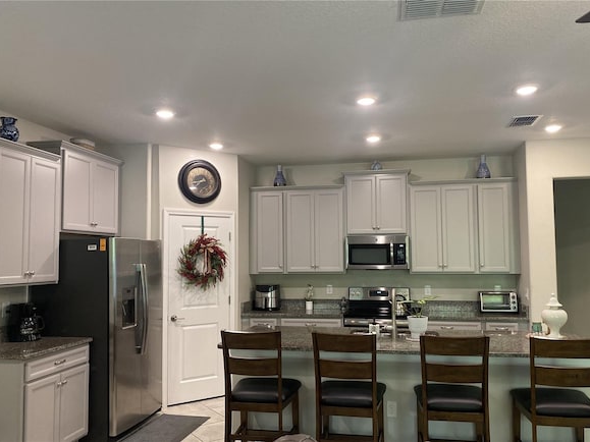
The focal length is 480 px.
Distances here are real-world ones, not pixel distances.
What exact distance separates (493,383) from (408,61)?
2.26 m

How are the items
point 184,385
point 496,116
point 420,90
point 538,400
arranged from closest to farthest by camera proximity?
point 538,400
point 420,90
point 496,116
point 184,385

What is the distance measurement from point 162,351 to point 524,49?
13.8 feet

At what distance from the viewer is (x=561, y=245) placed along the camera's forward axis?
656cm

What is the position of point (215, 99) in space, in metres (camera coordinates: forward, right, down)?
(3.73, -0.62, -0.95)

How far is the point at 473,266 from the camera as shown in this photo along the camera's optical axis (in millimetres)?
5590

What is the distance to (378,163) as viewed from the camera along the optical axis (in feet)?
19.6

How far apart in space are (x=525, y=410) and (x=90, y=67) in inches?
137

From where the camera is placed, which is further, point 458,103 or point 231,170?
point 231,170

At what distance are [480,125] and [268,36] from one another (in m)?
2.65

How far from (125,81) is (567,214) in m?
5.97

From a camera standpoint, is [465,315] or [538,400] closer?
[538,400]

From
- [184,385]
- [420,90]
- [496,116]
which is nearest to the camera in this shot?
[420,90]

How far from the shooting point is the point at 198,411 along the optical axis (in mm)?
4851

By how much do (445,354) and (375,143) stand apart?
2831 millimetres

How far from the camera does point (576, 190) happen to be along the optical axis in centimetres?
652

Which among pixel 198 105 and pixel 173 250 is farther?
pixel 173 250

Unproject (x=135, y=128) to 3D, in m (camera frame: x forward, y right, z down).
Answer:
(4.55, -1.51, -0.87)

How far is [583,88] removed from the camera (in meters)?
3.46

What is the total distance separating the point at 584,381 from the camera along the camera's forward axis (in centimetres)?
280

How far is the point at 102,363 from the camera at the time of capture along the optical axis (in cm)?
409

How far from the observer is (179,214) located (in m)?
5.26

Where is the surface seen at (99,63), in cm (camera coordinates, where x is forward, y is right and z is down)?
(304, -123, -99)
